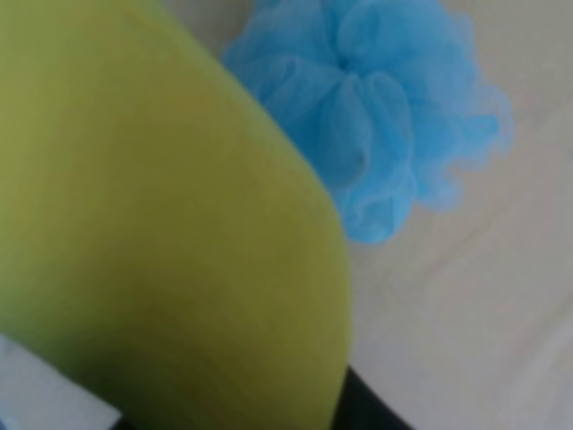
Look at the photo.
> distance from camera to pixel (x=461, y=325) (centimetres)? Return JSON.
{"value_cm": 32.2}
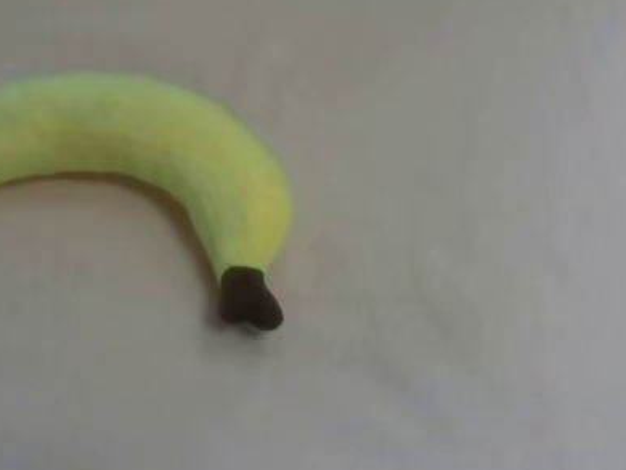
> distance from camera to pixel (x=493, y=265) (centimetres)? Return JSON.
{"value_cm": 43.9}
